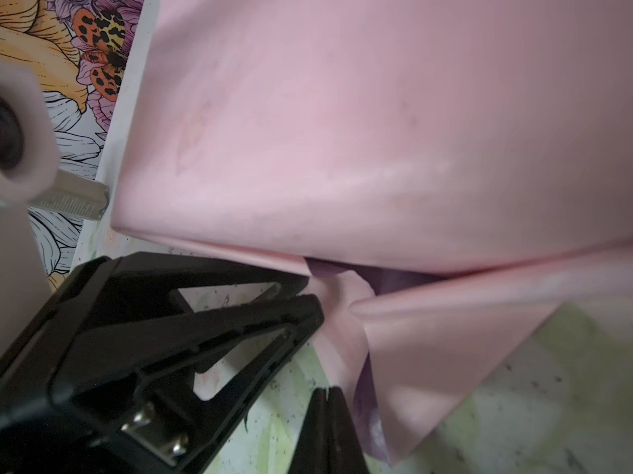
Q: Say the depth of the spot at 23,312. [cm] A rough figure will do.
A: approximately 10 centimetres
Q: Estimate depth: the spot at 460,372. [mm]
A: approximately 86 millimetres
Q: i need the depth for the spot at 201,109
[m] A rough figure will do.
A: approximately 0.07 metres
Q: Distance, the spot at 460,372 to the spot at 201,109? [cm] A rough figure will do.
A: approximately 11 centimetres
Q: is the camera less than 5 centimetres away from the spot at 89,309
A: no
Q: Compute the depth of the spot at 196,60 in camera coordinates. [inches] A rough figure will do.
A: approximately 3 inches
